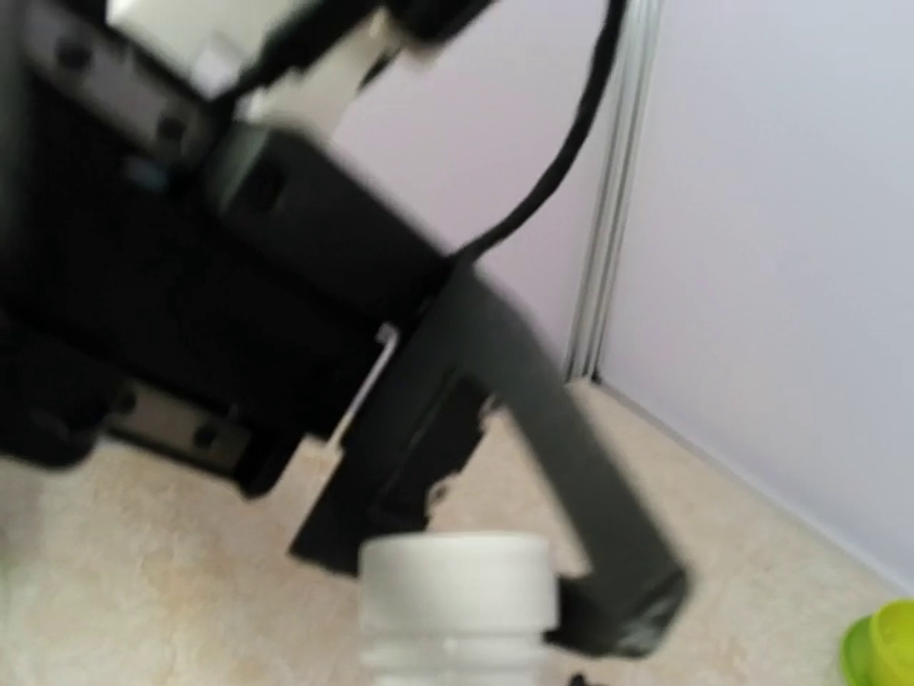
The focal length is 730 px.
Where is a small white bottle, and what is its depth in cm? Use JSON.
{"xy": [459, 606], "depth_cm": 7.8}
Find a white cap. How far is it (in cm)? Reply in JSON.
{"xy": [426, 582], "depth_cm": 8.0}
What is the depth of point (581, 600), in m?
0.101
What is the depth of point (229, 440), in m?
0.142
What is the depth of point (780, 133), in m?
0.705
